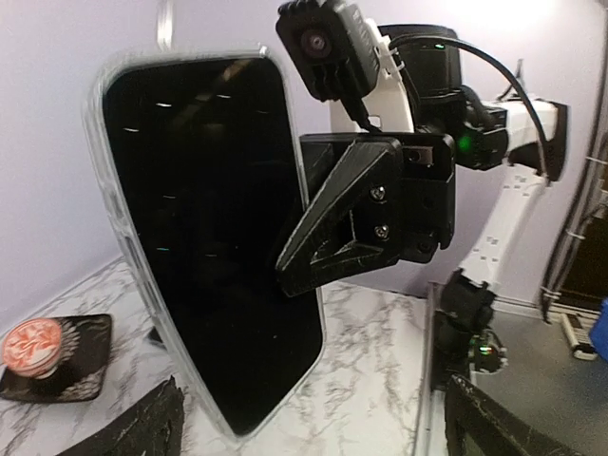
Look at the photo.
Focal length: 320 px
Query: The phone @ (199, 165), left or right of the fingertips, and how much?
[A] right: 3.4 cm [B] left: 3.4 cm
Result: [B] left: 3.4 cm
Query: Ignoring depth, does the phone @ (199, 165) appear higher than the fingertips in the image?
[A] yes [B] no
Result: [A] yes
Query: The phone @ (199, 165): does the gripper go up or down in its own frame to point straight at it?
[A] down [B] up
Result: [B] up
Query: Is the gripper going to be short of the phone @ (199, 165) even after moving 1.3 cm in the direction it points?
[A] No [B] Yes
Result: [B] Yes
